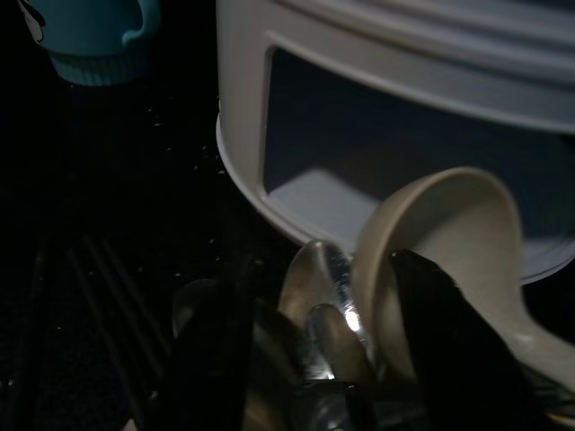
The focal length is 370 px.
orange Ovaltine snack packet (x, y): not found
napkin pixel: napkin not visible
measured depth of the blue cup: 24 centimeters
estimated depth of pixel (293, 416): 10 centimeters
